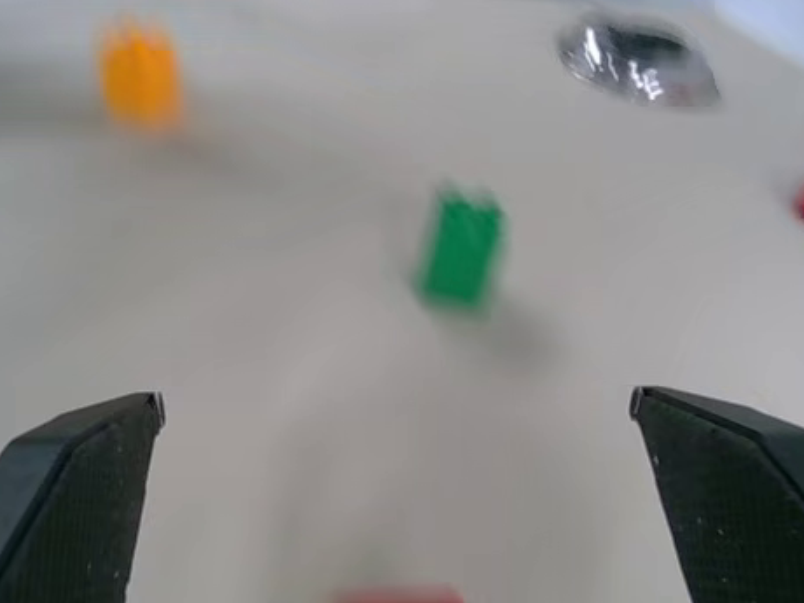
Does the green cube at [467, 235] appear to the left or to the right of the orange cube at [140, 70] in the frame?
right
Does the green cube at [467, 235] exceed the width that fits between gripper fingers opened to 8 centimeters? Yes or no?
no
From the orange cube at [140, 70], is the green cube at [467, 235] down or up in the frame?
down
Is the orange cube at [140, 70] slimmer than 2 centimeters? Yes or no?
no
